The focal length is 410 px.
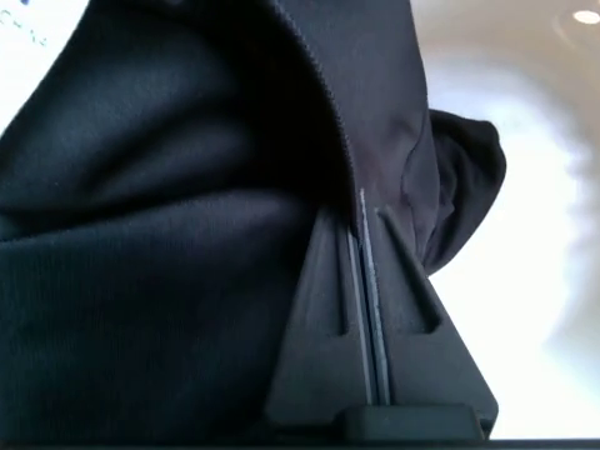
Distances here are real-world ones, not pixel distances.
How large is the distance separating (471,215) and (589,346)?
0.157 meters

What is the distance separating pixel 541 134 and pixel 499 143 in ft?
0.169

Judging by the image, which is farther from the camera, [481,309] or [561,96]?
[481,309]

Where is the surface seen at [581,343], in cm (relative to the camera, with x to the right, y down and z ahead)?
(25.7, 10.8, 34.7)

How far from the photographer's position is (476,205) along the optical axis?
34.5cm

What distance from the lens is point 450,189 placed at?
0.338 m

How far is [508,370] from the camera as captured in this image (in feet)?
1.199

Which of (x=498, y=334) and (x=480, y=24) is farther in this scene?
(x=498, y=334)

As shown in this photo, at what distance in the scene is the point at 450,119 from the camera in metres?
0.345

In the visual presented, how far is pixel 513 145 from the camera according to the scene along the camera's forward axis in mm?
364

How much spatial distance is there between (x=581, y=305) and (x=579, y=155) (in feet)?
0.465

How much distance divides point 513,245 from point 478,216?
0.215ft

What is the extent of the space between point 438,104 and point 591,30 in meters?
0.124

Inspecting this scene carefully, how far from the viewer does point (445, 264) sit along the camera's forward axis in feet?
1.219

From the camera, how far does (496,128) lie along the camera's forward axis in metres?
0.361

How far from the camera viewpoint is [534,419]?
30.8 centimetres

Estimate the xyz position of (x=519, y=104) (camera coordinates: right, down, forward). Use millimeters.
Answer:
(200, -109, 351)

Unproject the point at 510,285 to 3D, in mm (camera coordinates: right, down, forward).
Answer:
(212, 61, 388)

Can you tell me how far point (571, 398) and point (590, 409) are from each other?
0.055 ft

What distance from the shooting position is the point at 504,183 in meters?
0.374
